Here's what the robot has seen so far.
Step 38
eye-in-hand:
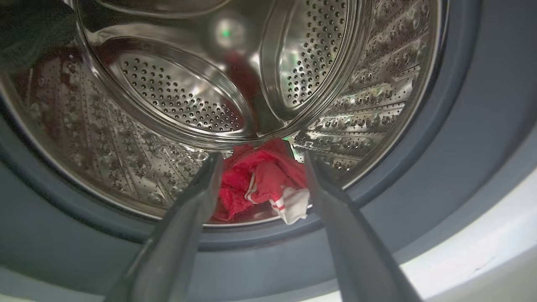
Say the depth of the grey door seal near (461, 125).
14.4cm
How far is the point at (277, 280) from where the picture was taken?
20.0cm
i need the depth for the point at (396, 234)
17.7cm
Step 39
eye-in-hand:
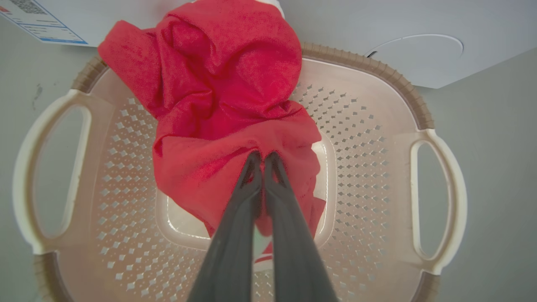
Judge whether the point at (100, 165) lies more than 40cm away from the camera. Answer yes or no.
No
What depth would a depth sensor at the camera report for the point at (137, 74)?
15.4cm
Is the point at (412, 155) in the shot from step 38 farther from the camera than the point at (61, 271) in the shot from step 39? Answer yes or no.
Yes
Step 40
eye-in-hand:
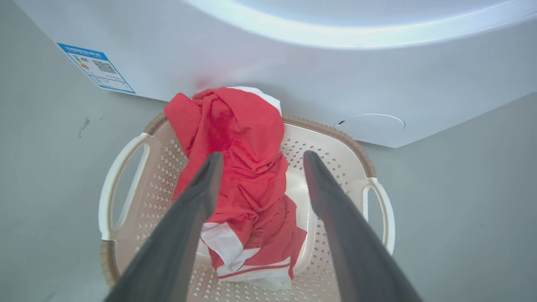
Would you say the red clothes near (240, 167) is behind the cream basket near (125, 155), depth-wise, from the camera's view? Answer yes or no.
Yes
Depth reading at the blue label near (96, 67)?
32.6cm
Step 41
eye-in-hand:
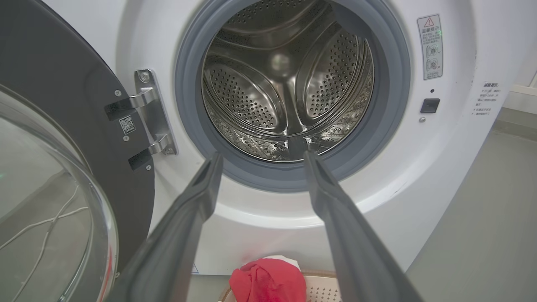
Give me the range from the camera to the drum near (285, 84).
67.0cm
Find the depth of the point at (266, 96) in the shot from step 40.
27.7cm
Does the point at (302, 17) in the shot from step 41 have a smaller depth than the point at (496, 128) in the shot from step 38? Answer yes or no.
No
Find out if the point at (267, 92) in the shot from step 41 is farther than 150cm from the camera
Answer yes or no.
No
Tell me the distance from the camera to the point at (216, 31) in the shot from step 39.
14.6cm
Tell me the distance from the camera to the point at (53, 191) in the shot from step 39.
28.8cm
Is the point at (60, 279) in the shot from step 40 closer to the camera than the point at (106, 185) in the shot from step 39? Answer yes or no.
No
